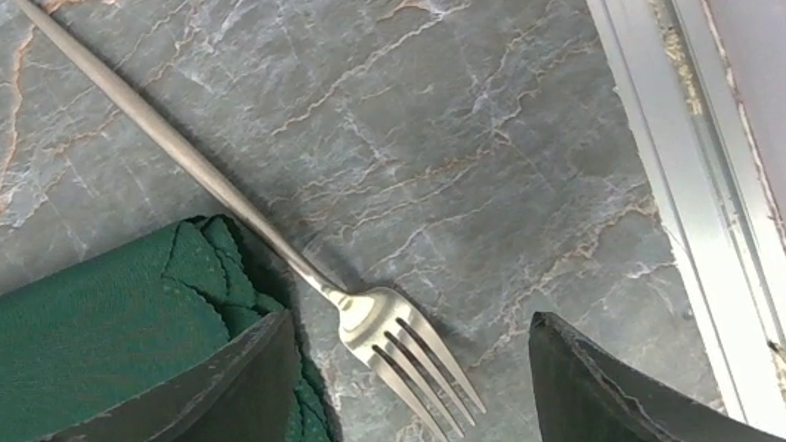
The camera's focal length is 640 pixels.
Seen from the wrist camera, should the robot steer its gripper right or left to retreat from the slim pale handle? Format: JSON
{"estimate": "right"}

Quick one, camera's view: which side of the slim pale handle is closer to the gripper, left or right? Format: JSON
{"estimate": "right"}

